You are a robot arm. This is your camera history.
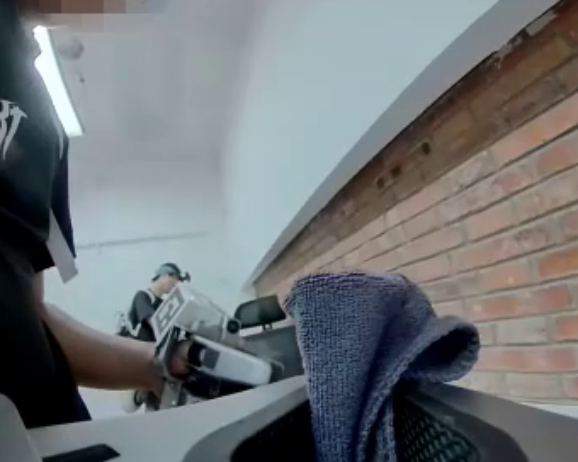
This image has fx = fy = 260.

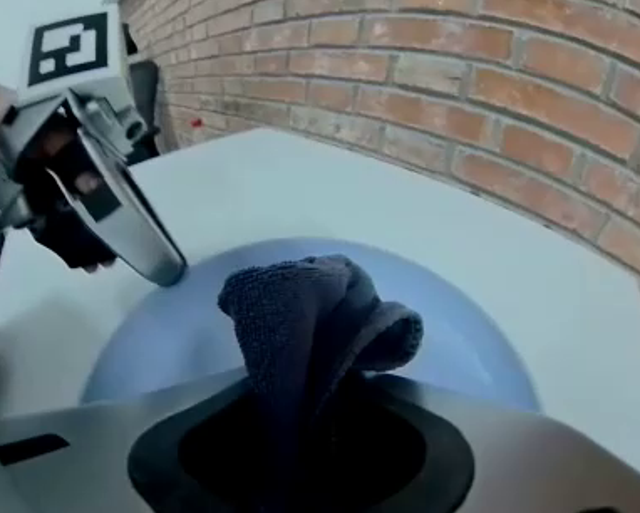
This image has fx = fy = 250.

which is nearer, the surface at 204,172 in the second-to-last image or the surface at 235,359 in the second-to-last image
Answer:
Going with the surface at 235,359 in the second-to-last image.
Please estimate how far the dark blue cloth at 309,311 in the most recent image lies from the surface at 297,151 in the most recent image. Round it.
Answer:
Estimated: 0.4 m.
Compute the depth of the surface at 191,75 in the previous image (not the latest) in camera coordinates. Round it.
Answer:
Around 2.1 m.
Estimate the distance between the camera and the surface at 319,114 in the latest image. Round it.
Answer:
It's about 0.5 m away.
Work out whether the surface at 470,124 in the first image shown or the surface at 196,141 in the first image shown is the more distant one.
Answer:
the surface at 196,141 in the first image shown
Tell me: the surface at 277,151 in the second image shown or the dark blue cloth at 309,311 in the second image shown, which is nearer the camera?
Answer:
That's the dark blue cloth at 309,311 in the second image shown.
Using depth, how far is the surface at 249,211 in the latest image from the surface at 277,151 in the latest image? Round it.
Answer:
I'd say 0.2 m.
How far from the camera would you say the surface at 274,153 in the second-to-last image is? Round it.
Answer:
It's roughly 1.2 m from the lens.
